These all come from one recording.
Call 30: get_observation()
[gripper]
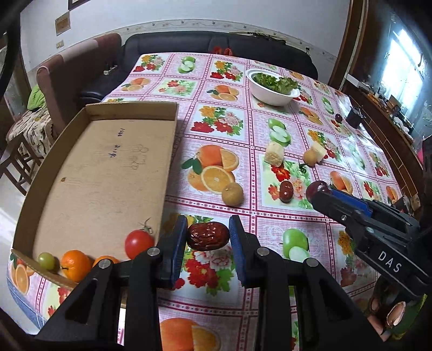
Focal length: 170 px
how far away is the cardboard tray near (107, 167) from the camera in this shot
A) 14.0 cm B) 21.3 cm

B)

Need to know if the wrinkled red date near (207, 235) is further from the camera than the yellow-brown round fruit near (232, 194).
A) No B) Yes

A)

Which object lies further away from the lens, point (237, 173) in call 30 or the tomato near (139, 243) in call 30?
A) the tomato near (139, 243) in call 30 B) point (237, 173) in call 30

B)

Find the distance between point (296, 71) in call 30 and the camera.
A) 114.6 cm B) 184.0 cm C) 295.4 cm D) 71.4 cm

A)

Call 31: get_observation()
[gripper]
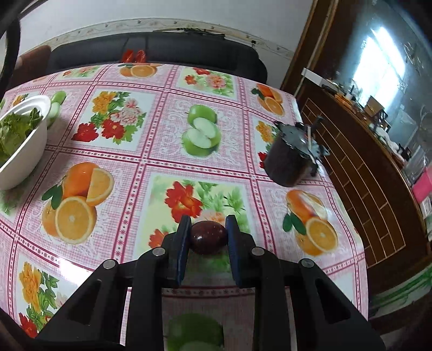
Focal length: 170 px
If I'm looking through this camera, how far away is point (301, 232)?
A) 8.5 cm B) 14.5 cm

B)

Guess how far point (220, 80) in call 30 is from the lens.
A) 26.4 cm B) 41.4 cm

B)

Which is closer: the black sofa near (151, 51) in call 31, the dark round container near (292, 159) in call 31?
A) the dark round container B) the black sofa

A)

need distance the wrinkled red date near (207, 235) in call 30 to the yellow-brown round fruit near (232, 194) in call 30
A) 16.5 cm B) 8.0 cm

B)

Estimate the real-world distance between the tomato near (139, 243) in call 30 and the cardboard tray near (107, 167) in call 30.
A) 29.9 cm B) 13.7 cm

B)

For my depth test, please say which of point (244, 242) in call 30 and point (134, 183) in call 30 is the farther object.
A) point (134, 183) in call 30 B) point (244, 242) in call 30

A)

